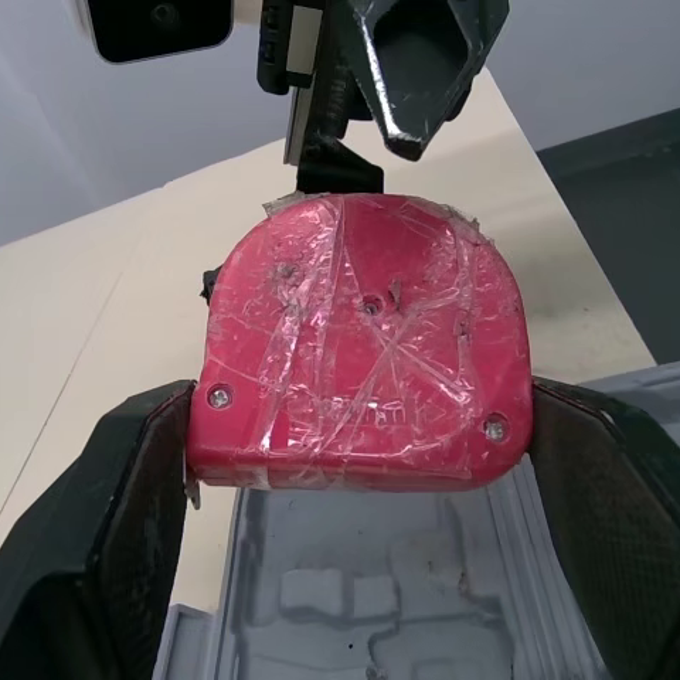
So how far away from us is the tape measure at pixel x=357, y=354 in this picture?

0.095 m

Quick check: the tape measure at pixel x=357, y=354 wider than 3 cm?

yes

